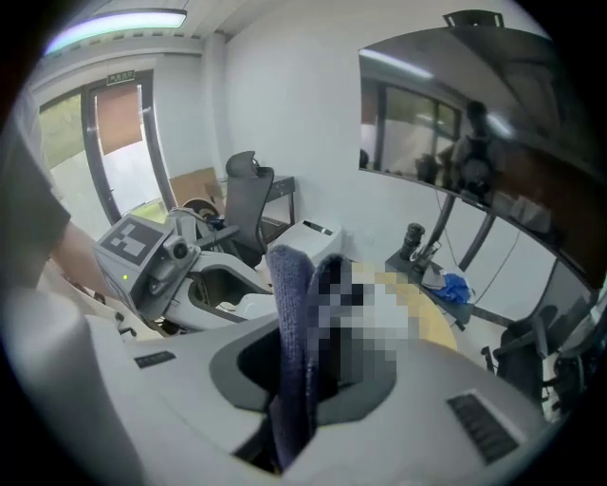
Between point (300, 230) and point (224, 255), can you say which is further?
point (300, 230)

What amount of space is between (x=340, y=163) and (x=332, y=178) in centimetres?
13.6

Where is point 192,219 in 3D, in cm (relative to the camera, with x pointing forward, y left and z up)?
(58.9, 55.1, 10.3)

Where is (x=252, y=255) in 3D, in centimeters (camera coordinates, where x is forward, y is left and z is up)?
(95.2, 36.0, -10.4)

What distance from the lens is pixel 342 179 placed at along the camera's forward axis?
1043 millimetres

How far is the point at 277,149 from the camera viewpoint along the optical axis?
122.1cm

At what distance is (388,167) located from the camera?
1.939 ft

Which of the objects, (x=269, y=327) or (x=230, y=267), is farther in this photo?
(x=230, y=267)

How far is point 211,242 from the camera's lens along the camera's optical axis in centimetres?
52.9

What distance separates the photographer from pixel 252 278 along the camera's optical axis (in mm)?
164

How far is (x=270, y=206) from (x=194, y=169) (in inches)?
48.81

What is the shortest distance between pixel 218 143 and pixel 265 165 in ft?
2.503

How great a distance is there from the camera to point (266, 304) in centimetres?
14.2

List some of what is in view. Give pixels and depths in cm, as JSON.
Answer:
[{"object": "cloth", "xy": [292, 332], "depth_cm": 7.5}]

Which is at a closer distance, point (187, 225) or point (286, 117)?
point (187, 225)

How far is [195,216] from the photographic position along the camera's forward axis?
1.965ft

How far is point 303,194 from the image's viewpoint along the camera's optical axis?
131.4cm

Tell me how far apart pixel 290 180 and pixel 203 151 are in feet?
4.751
